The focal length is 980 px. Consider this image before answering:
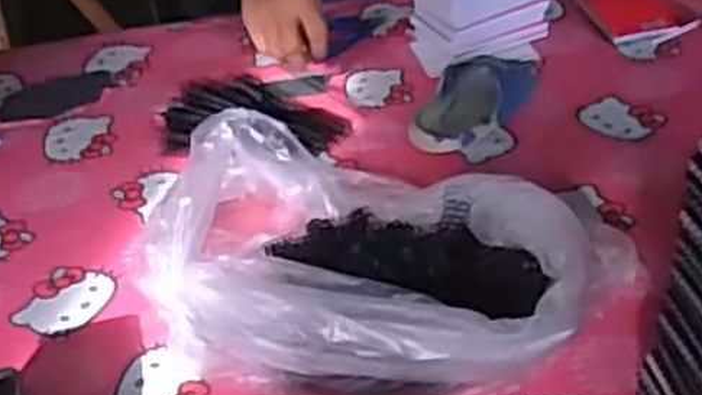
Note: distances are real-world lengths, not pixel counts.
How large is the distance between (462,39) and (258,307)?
531 millimetres

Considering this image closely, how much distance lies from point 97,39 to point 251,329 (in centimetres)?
65.9

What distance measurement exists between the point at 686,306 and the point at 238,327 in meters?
0.330

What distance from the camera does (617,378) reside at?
2.435 ft

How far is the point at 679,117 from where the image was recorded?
102.7 cm

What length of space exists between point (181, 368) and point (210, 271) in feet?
0.309

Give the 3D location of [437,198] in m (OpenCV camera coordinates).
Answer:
(0.077, 0.002, 0.858)

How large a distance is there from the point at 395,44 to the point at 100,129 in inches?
14.08

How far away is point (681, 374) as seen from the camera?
0.574 m

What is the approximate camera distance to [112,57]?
1.217m

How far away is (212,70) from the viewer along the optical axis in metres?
1.166

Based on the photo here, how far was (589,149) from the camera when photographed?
1004mm

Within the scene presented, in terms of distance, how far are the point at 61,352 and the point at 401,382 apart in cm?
29.0

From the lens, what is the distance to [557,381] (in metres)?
0.745

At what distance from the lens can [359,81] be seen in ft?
3.673

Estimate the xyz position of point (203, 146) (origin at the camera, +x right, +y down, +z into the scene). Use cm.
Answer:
(-12.2, -4.1, 83.3)

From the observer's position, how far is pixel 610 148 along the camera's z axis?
3.295 ft

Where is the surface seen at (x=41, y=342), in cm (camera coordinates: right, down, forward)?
(-25.6, 12.1, 82.5)
